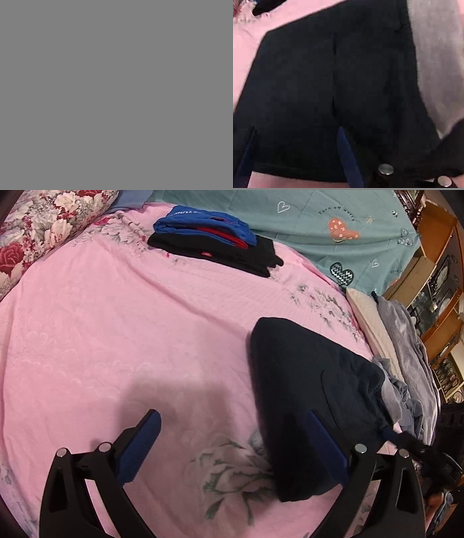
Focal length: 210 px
Find the depth of the spot at pixel (x=369, y=165).
=> 88 mm.
Give me the depth of the spot at pixel (x=322, y=185).
=> 148 mm.
Is the spot at pixel (x=319, y=184) nearer the camera than the spot at pixel (x=412, y=166) is? Return a boolean.
=> False
What is the true 3D distance from the spot at pixel (x=322, y=185) to the spot at pixel (x=461, y=170)?
=> 101 mm.
camera to the spot at pixel (x=241, y=27) distance pls
=> 529 mm.
